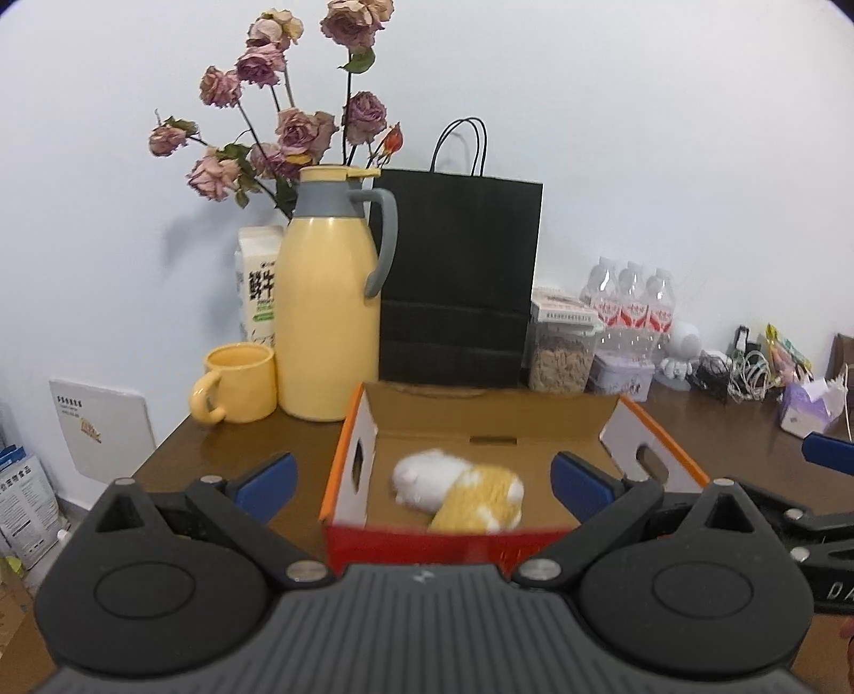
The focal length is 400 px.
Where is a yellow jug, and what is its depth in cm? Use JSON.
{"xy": [330, 273], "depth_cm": 43.8}
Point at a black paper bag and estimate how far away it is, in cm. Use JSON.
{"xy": [458, 285], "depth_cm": 58.7}
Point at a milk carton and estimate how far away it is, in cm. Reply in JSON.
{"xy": [259, 244], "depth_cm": 51.4}
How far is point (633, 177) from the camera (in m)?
0.617
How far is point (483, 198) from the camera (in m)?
0.544
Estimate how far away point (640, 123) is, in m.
0.578
